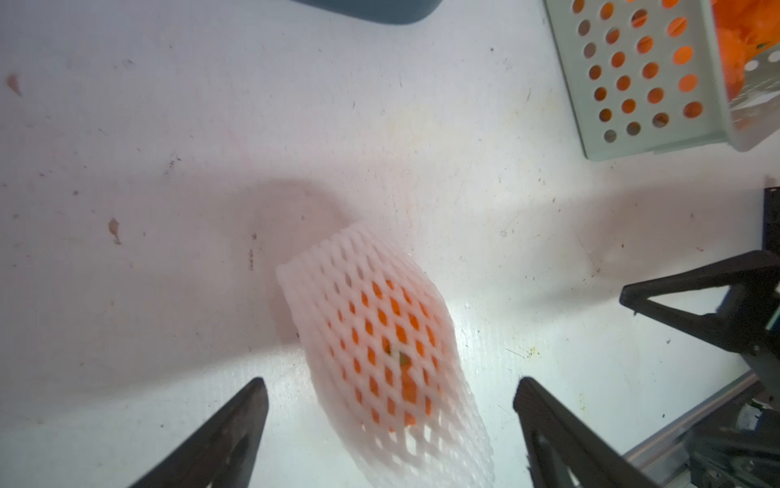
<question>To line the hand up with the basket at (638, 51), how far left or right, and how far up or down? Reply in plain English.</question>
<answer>15.4 cm to the right and 10.9 cm up to line up with the basket at (638, 51).</answer>
